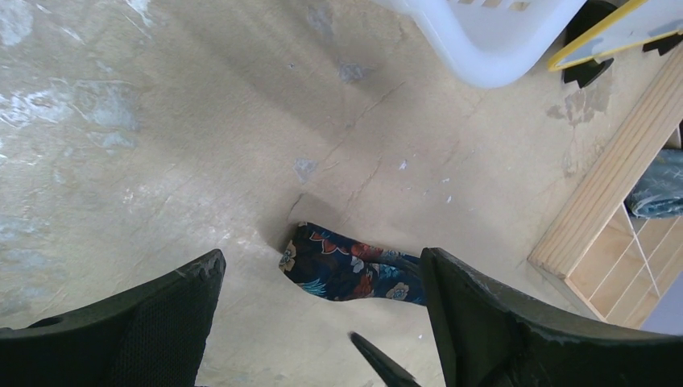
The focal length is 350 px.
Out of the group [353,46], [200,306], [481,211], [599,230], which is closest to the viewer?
[200,306]

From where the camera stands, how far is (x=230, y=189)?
214mm

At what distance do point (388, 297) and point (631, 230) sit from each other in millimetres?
366

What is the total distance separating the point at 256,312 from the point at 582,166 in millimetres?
413

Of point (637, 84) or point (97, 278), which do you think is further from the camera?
point (637, 84)

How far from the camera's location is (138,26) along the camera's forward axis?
0.162 metres

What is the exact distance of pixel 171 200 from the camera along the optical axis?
198mm

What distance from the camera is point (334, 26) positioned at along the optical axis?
20.7 centimetres

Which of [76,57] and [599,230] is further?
[599,230]

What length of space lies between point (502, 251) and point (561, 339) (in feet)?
1.216

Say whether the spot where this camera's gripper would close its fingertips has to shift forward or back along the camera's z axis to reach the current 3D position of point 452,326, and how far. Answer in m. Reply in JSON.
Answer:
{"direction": "back", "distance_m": 0.026}

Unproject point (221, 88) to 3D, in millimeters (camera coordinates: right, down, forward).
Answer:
(-69, -60, 189)

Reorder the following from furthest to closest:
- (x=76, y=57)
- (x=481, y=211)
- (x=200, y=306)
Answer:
(x=481, y=211)
(x=76, y=57)
(x=200, y=306)

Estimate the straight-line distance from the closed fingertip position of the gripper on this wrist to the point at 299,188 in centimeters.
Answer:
9.8

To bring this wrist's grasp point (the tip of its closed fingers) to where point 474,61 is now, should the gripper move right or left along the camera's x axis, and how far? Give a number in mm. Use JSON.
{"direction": "right", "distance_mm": 57}

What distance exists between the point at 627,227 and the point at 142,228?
21.45 inches

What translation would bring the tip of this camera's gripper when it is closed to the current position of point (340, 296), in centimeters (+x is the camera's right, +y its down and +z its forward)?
(0.3, 4.1, 8.1)

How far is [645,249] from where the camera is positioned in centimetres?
52.4

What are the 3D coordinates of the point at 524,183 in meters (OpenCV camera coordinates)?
(0.193, -0.015, 0.373)

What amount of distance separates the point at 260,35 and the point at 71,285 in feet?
0.567

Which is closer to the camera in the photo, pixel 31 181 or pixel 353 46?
pixel 31 181

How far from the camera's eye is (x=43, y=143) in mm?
160

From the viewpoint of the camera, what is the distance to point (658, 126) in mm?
404

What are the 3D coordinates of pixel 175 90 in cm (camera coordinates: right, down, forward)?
(-8.9, -5.5, 17.9)

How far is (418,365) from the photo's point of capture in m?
0.404

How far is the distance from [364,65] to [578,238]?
348mm

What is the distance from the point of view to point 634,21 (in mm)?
247
